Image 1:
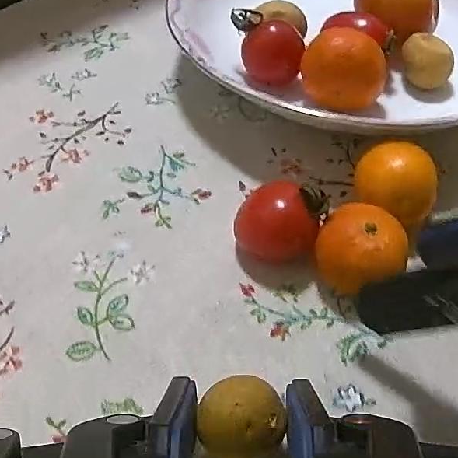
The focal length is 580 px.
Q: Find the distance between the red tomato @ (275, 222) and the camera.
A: around 18.9 centimetres
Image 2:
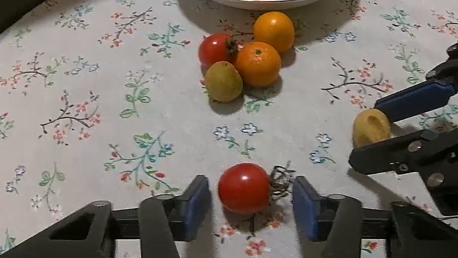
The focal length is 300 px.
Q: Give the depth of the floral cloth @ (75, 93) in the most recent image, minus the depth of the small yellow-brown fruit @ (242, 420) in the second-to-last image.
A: 6.2 centimetres
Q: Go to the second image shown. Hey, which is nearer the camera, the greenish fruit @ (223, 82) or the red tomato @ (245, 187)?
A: the red tomato
